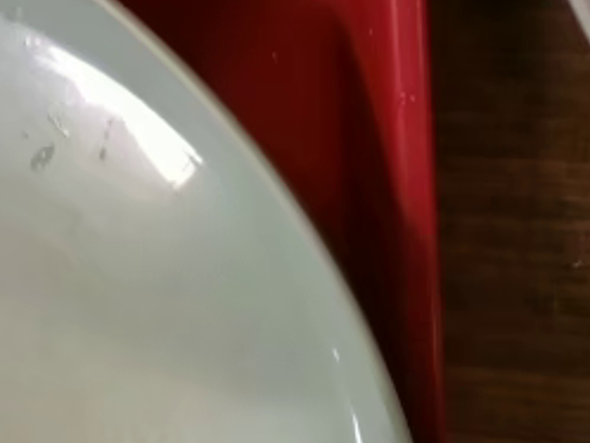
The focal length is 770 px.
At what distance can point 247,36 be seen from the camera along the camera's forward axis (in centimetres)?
10.2

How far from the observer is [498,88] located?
3.89 inches

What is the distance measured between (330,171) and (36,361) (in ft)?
0.186

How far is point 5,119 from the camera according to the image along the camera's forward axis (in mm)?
113

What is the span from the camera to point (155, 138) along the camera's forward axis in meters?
0.106

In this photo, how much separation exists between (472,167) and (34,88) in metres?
0.060

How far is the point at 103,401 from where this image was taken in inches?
4.78

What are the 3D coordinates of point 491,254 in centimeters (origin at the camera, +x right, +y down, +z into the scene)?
(2.8, 0.5, 10.7)

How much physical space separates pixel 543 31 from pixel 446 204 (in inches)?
1.06

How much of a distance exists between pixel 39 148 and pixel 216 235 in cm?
2.9

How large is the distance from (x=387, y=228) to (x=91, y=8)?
4.6 centimetres

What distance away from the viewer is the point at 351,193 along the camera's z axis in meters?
0.102

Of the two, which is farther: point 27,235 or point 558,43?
point 27,235

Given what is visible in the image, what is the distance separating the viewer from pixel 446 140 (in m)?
0.104

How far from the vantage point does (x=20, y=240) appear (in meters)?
0.119

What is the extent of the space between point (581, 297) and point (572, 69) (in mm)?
32

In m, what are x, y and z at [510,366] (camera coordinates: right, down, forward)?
(0.033, 0.022, 0.112)

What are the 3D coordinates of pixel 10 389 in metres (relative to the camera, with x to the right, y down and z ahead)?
(-0.044, 0.027, 0.128)

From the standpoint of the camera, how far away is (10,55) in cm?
11.0

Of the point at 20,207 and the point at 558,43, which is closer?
the point at 558,43
